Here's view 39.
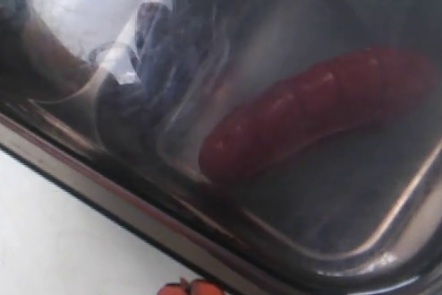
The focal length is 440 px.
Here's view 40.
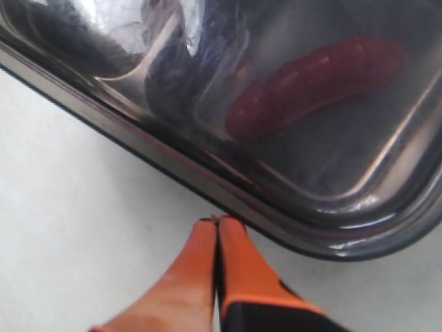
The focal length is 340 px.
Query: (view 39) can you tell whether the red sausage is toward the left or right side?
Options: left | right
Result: right
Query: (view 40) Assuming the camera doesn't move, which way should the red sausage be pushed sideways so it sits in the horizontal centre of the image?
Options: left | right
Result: left
